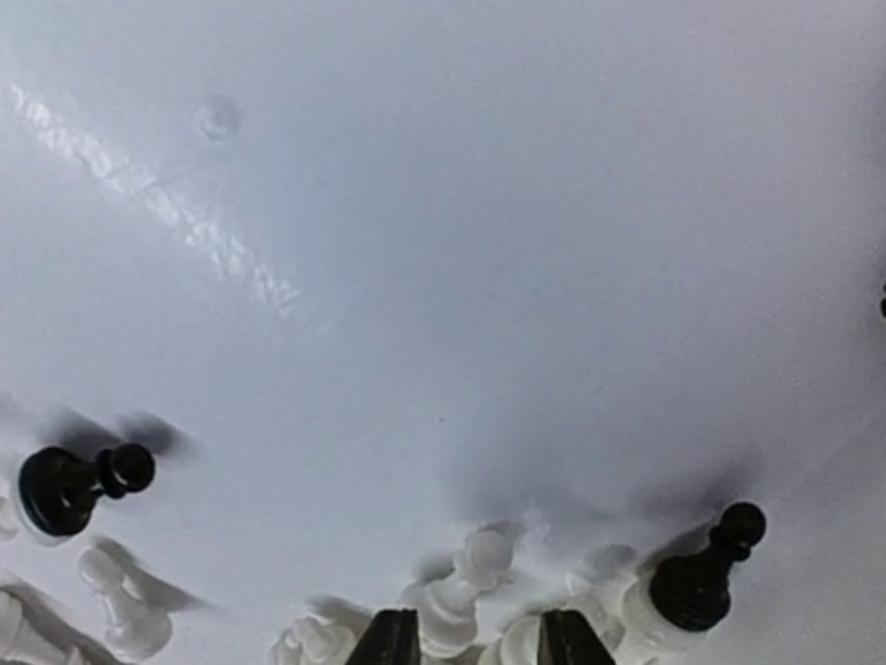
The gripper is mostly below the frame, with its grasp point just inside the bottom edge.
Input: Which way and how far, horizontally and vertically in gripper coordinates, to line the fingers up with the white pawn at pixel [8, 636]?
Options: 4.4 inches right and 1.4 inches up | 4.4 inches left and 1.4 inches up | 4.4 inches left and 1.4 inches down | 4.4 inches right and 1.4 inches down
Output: 4.4 inches left and 1.4 inches down
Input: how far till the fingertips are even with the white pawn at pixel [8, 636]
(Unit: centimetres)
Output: 1.1 centimetres
